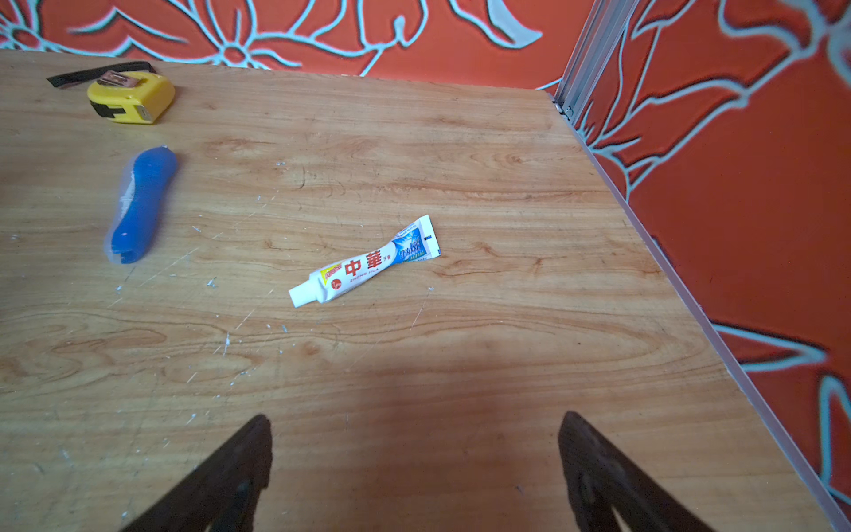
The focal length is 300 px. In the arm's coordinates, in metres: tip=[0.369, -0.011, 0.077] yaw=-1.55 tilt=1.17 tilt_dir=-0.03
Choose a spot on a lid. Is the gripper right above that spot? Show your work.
Lid: pixel (302, 294)
Going straight down, the gripper lands at: (403, 463)
Gap right in the picture ≈ -0.064 m
Gap up in the picture ≈ 0.077 m
Picture right, in the arm's axes = (cos(yaw), sin(yaw)) = (cos(-1.55), sin(-1.55)) = (0.021, -1.000)
Picture up, in the arm's axes = (-sin(yaw), cos(yaw)) = (1.000, 0.021)
Move = gap right × picture right + gap up × picture up = -0.064 × (0.021, -1.000) + 0.077 × (1.000, 0.021) = (0.076, 0.066) m
Goal = tip + move = (0.369, -0.011) + (0.076, 0.066) = (0.445, 0.055) m
Distance to move = √(0.076² + 0.066²) = 0.101 m
Lined up (within 0.02 m)? 0.101 ≥ 0.02, so no
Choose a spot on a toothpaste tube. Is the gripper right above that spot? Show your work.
Toothpaste tube: pixel (412, 246)
Going straight down, the gripper lands at: (403, 463)
Gap right in the picture ≈ 0.000 m
Gap up in the picture ≈ 0.116 m
Picture right, in the arm's axes = (cos(yaw), sin(yaw)) = (cos(-1.55), sin(-1.55)) = (0.021, -1.000)
Picture up, in the arm's axes = (-sin(yaw), cos(yaw)) = (1.000, 0.021)
Move = gap right × picture right + gap up × picture up = 0.000 × (0.021, -1.000) + 0.116 × (1.000, 0.021) = (0.116, 0.002) m
Goal = tip + move = (0.369, -0.011) + (0.116, 0.002) = (0.485, -0.009) m
Distance to move = √(0.116² + 0.002²) = 0.116 m
Lined up (within 0.02 m)? 0.116 ≥ 0.02, so no
